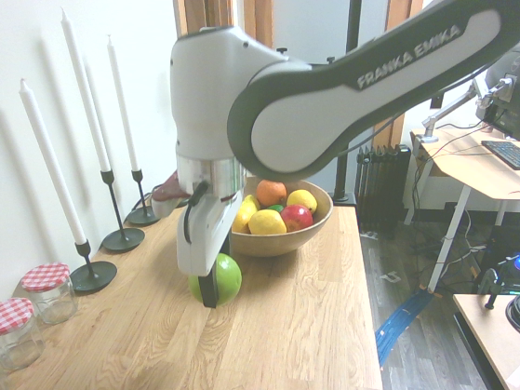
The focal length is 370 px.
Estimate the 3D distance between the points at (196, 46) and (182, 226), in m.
0.185
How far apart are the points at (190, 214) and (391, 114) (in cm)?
21.2
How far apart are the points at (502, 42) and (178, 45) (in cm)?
28.5
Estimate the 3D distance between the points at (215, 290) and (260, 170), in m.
0.230
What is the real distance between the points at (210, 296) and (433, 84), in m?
0.366
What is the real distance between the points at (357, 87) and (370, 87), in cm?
1.0
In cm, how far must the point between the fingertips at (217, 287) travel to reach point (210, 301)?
3.7
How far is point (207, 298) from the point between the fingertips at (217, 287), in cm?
3.9
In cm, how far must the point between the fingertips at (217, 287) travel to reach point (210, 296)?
4.2
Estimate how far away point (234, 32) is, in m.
0.370
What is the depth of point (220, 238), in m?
0.473
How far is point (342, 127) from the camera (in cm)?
30.9
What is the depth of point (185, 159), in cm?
42.6
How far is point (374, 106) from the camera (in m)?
0.304
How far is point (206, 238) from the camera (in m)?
0.409
